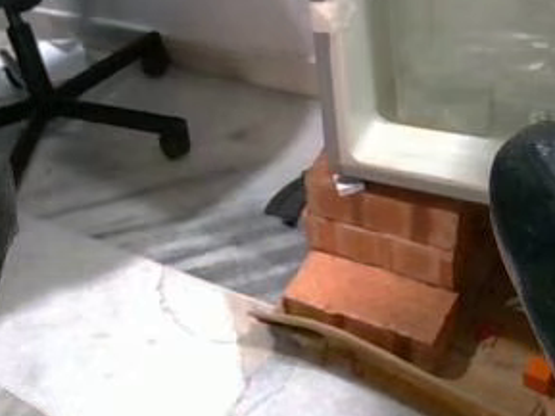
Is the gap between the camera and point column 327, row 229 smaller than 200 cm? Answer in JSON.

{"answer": true}

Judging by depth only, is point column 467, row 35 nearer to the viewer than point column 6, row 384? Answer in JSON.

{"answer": true}

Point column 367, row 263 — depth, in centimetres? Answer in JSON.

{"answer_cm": 103.2}

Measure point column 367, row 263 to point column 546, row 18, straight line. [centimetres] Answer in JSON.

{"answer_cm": 37.9}

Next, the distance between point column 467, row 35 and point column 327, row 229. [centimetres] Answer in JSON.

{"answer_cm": 30.8}

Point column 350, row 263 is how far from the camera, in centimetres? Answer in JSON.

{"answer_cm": 104.2}

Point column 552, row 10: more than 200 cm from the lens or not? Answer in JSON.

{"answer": false}

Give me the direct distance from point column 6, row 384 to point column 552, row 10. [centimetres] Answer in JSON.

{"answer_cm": 82.3}

